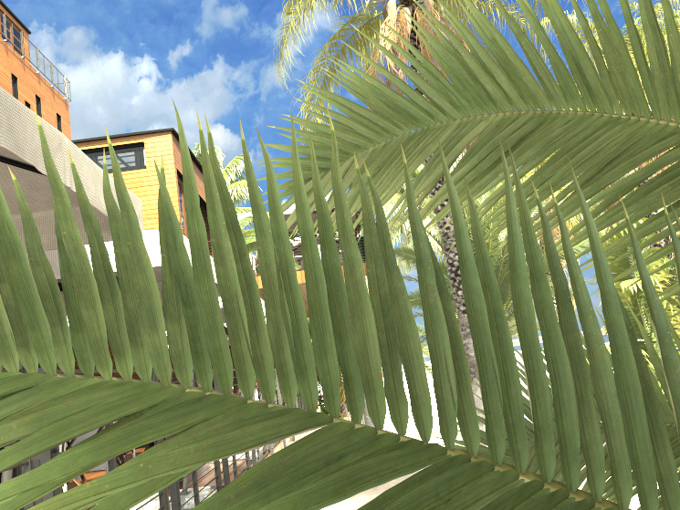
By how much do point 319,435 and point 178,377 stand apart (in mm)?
137

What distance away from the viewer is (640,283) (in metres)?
8.68

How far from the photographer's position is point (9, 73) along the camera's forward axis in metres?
31.3

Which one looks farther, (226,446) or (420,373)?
(420,373)

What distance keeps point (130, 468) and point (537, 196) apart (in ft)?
1.56

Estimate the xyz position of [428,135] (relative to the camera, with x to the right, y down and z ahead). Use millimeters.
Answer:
(188, -255, 1727)

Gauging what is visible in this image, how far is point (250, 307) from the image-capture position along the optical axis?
68 cm

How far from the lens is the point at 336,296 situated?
2.22ft

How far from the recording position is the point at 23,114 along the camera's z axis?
2651mm

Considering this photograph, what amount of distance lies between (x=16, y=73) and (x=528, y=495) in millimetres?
35017

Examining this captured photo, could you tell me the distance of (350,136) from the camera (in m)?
1.92

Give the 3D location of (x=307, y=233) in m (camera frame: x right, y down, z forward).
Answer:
(-0.03, -0.02, 0.71)

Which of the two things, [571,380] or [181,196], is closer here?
[571,380]

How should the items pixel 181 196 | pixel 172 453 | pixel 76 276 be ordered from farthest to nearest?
pixel 181 196, pixel 76 276, pixel 172 453

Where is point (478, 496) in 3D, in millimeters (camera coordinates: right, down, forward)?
(91, 159, 538)

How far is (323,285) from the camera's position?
2.19 ft

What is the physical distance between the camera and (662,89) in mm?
1336

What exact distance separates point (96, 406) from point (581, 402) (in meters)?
0.36

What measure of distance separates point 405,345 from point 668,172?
0.78 meters

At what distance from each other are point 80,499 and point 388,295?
31 cm

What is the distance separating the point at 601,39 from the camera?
141 cm

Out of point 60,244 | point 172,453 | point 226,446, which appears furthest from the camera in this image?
point 60,244

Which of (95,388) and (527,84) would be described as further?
(527,84)
